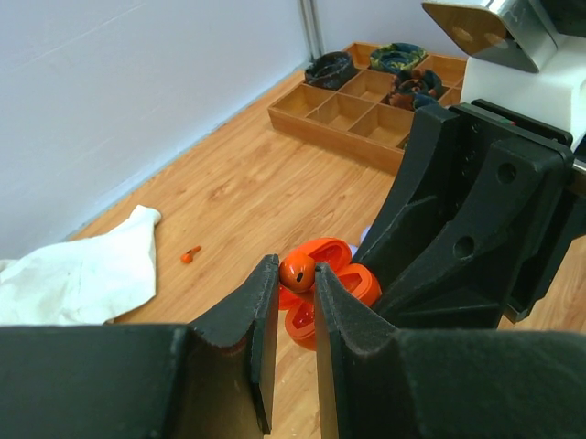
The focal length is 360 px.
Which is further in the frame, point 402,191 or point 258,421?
point 402,191

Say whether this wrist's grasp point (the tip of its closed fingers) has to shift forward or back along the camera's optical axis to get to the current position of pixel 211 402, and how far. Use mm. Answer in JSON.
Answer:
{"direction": "back", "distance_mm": 99}

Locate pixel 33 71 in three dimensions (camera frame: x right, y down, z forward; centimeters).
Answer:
(-37.2, -21.2, 49.5)

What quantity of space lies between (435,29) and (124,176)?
62.1 cm

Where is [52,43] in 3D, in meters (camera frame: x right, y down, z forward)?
(-0.346, -0.252, 0.497)

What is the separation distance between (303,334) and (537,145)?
121 millimetres

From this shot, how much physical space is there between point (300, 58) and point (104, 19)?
0.442 metres

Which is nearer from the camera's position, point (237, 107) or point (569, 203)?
point (569, 203)

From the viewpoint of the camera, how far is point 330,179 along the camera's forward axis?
55.4 cm

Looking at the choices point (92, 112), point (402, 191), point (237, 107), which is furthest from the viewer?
point (237, 107)

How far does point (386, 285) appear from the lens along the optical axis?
0.194 meters

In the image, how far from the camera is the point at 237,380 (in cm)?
5.3

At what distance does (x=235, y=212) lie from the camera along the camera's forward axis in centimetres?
55.3

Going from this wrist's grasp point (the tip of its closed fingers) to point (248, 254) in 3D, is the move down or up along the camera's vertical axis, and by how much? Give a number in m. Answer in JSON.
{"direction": "down", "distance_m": 0.026}

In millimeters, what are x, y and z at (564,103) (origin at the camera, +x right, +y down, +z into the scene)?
(98, -44, 130)

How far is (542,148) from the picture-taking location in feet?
0.416

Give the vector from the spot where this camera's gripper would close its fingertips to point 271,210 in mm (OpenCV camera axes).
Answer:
(-40, -36, 390)

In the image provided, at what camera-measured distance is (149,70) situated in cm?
60.8

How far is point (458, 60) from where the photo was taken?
0.610 m

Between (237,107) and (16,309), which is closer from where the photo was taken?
(16,309)

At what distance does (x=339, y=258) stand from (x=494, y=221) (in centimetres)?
6.9

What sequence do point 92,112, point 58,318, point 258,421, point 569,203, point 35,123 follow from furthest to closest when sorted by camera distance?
1. point 92,112
2. point 35,123
3. point 58,318
4. point 569,203
5. point 258,421

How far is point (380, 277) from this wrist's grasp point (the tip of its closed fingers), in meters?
0.059

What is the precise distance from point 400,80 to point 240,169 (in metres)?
0.303

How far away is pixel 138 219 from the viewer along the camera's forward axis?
566 mm

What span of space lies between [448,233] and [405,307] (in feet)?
0.124

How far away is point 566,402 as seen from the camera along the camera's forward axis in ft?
0.098
